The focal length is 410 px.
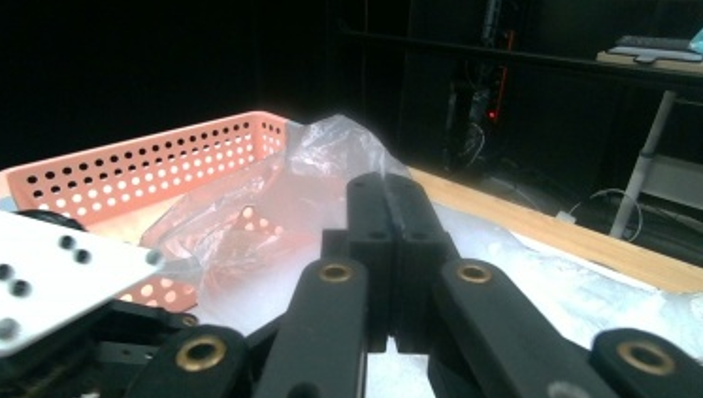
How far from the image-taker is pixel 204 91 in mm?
1298

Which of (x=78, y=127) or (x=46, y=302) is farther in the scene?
(x=78, y=127)

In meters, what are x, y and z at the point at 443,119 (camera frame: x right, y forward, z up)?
(0.376, 1.674, 0.323)

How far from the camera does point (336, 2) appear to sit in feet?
4.816

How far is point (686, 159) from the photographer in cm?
136.1

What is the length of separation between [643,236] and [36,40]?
79.68 inches

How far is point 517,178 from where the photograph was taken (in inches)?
76.44

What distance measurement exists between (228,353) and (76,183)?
1.565 feet

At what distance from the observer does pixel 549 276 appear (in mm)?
361

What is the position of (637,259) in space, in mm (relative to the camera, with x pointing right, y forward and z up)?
(299, 428, -63)

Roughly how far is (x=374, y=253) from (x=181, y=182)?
0.472 m

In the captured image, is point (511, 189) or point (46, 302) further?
point (511, 189)

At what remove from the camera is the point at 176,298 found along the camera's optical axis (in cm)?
32.0

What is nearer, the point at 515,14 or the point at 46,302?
the point at 46,302

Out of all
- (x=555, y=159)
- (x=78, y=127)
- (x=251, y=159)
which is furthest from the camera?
(x=555, y=159)

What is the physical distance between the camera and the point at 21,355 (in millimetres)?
145

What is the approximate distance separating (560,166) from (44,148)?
1830mm

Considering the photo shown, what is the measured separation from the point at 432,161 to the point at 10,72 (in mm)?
1404

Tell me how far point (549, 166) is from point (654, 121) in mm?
516

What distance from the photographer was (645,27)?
1.517m

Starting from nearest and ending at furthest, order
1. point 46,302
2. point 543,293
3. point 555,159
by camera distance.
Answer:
1. point 46,302
2. point 543,293
3. point 555,159

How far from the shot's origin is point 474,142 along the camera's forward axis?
1978 millimetres

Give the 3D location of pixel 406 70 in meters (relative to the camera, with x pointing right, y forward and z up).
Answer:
(0.212, 1.596, 0.500)
